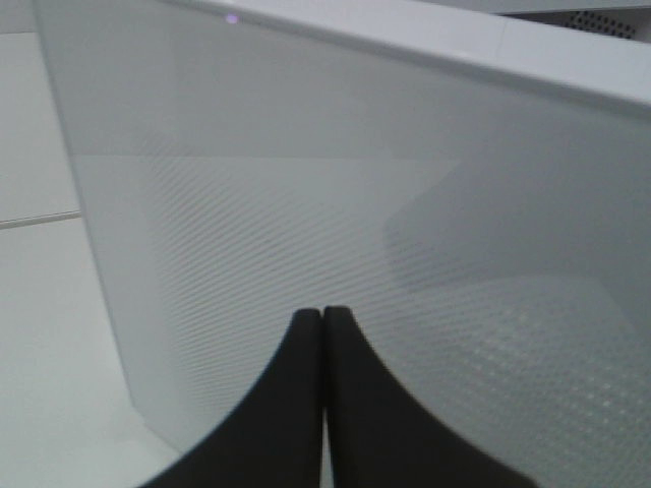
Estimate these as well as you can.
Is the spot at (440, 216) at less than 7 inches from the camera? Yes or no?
Yes.

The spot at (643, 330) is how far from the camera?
About 4.0 inches.

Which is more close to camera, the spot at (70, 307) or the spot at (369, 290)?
The spot at (369, 290).

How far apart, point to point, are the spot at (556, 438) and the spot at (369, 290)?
About 2.3 inches.

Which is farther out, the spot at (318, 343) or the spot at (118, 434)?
The spot at (118, 434).

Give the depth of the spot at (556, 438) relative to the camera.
About 5.0 inches.

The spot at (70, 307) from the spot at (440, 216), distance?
About 13.9 inches.

